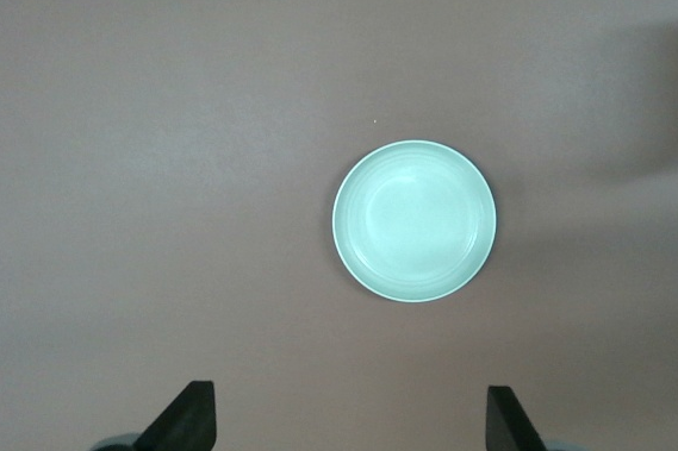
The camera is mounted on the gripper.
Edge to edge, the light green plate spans 7.2 inches.
